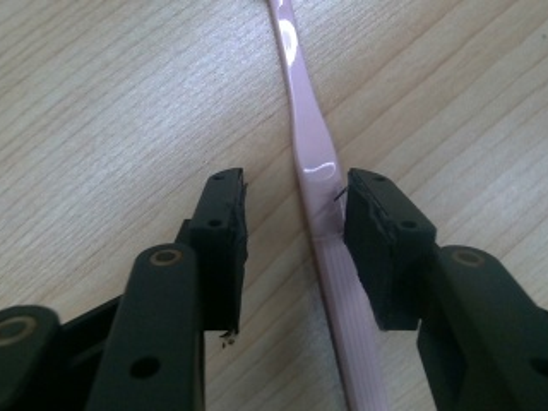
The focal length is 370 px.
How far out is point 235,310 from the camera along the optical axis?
0.260 ft

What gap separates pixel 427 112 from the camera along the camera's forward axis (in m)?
0.120

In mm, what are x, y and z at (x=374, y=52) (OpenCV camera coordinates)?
(31, -48, 115)

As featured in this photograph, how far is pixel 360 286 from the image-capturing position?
0.124m

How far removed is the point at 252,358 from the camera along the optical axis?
0.413 ft

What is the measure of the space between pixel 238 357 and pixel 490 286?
87 mm

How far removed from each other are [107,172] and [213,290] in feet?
0.194

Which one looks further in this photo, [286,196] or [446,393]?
[286,196]

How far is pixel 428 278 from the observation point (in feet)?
0.237

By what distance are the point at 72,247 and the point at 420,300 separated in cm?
10.1

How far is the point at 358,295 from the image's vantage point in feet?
0.410

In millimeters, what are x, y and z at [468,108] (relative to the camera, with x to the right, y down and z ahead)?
(63, -32, 121)

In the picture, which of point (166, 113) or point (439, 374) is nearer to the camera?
point (439, 374)

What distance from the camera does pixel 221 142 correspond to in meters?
0.115

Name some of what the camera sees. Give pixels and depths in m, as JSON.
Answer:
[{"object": "toothbrush", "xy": [312, 154], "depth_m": 0.117}, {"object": "table", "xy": [38, 103], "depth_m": 0.108}]

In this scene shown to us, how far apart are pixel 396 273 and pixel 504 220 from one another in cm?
7.6

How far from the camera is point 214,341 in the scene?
12.4 cm
